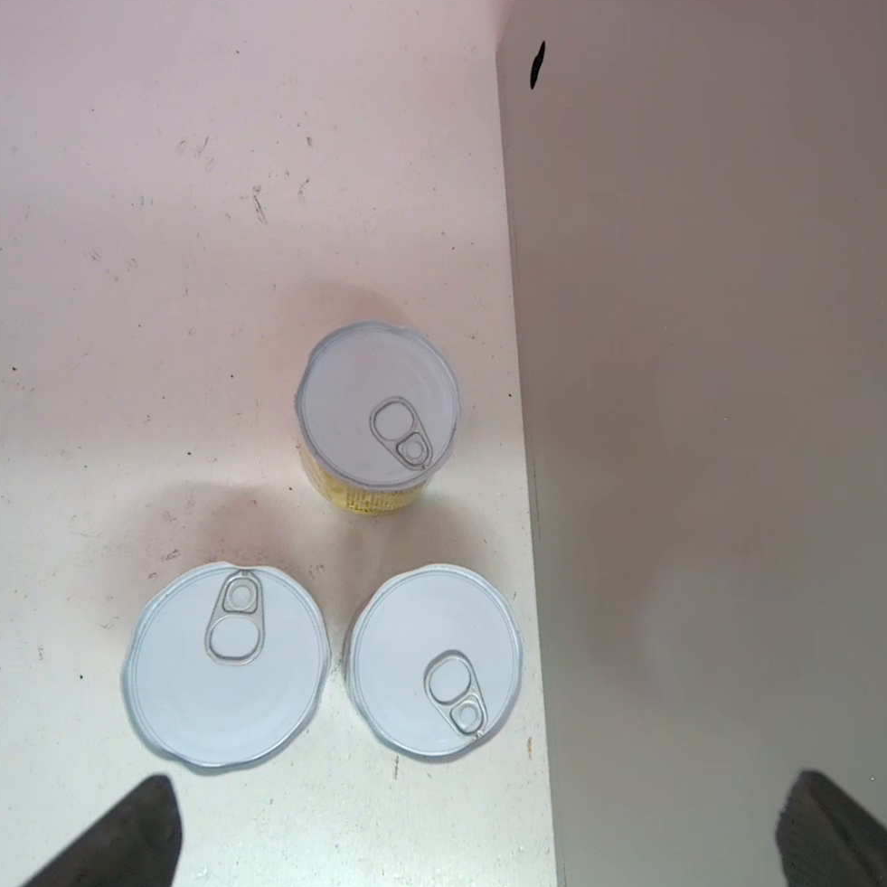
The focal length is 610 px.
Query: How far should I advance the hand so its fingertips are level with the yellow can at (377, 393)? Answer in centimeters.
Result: 19.6
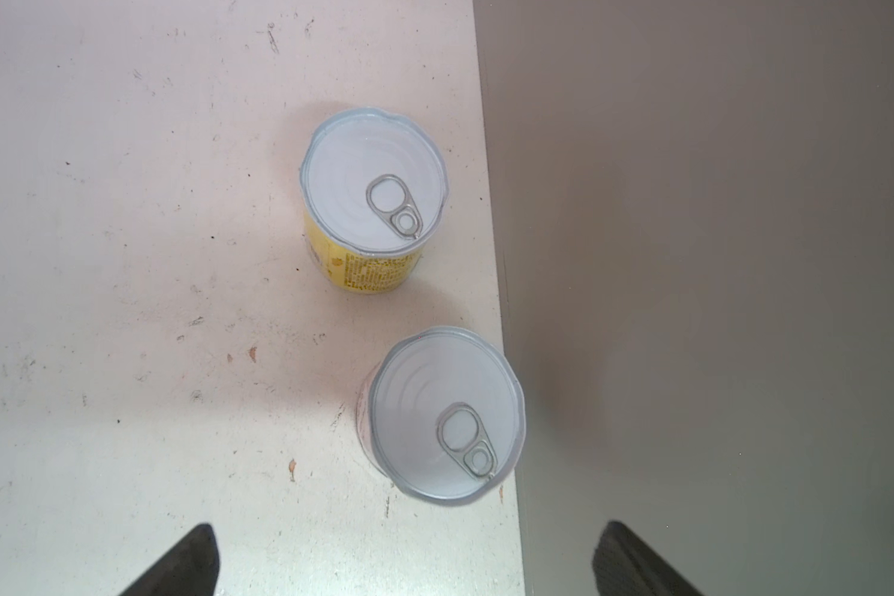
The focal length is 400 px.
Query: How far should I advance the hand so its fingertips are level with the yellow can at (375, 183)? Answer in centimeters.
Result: 14.3
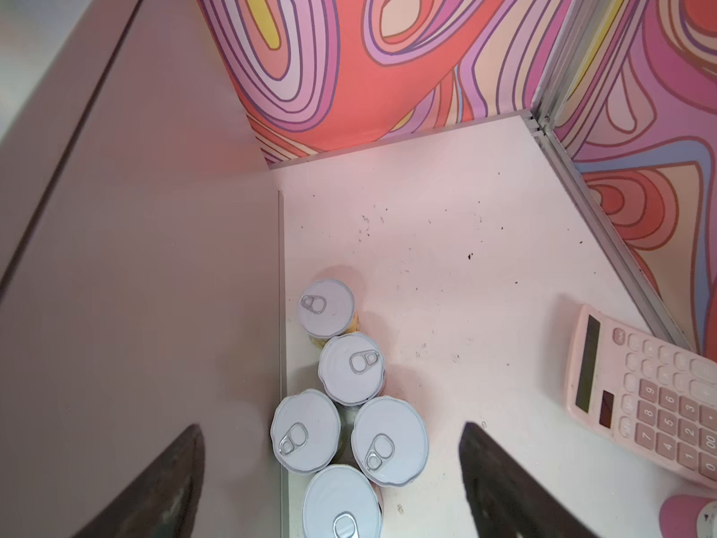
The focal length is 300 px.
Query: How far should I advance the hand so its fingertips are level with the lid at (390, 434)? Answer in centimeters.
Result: 13.5
